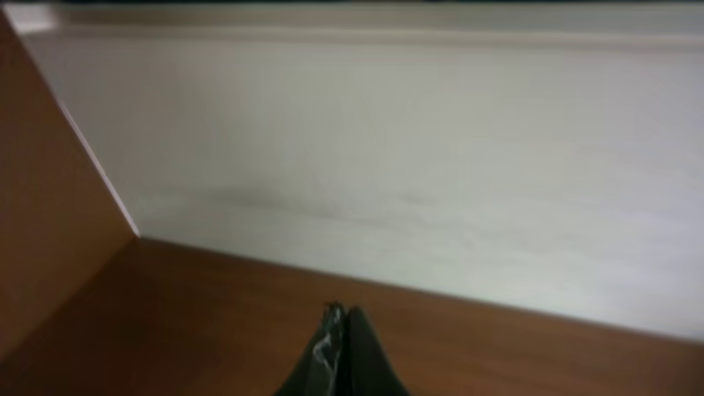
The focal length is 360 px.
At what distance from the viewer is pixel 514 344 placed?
478 millimetres

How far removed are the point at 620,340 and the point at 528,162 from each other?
0.977 feet

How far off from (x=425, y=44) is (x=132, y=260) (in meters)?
0.606

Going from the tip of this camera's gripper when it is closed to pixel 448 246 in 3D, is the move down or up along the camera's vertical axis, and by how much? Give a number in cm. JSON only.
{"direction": "down", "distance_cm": 3.3}

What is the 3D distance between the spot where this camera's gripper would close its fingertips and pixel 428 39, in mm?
323

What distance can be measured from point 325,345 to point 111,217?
718 mm

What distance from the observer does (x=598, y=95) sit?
1.095 feet

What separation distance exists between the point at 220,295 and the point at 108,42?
1.260ft

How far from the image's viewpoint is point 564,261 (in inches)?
17.93

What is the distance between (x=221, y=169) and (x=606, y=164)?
1.595ft

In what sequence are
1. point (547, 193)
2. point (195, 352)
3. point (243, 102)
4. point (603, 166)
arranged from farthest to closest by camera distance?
point (195, 352), point (243, 102), point (547, 193), point (603, 166)

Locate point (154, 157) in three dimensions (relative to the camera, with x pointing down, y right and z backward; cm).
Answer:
(-6.3, -30.8, -55.3)

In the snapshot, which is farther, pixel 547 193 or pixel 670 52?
pixel 547 193

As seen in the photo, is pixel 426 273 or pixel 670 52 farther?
pixel 426 273

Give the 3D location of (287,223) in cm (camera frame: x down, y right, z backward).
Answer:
(3.9, -10.1, -55.8)

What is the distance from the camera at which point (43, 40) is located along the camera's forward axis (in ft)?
1.558

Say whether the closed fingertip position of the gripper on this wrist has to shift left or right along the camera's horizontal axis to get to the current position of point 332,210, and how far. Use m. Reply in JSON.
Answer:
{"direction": "left", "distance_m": 0.027}

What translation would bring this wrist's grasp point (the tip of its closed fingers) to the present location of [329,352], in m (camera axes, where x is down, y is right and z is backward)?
(-0.005, -0.003, 0.028)

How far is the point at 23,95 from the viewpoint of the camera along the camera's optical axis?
1.614 ft

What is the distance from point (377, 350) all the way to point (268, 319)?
1.631 feet

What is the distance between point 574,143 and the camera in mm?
366

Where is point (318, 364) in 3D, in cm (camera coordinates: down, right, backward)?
(2.9, -0.6, -6.3)

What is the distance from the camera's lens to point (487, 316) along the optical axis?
0.516 m

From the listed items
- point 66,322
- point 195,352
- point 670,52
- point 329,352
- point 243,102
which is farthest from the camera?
point 66,322

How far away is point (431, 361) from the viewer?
1.523 feet

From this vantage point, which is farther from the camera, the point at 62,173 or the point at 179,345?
the point at 62,173

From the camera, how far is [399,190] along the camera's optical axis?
462 mm
